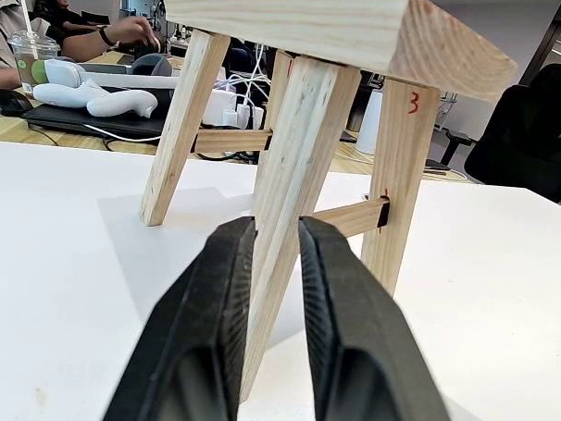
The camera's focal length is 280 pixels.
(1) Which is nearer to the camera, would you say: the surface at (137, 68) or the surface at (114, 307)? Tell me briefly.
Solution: The surface at (114, 307).
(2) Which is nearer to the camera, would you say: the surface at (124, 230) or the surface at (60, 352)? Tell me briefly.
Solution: The surface at (60, 352).
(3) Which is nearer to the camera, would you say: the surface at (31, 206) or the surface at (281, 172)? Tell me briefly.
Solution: The surface at (281, 172).
